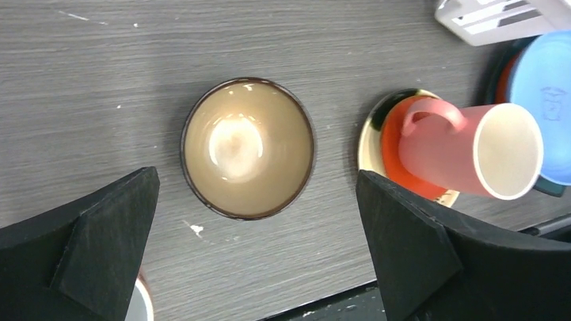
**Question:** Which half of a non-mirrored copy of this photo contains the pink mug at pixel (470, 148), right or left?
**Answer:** right

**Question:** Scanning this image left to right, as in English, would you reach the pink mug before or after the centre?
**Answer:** after

